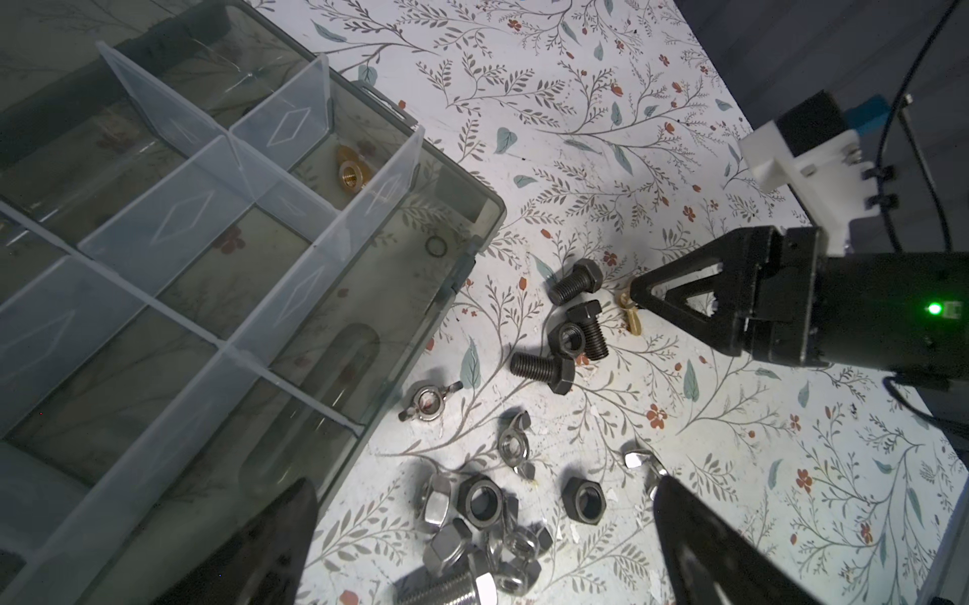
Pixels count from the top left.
Which way and how far, horizontally and vertically, to line the fingers up with the black nut seen at (583, 498) in cm? Answer: right: 6.4 cm, down: 11.5 cm
Compute the distance along the gripper's forward axis from the finger tips to the black nut seen at (583, 498). In cm, please. Answer: 7.8 cm
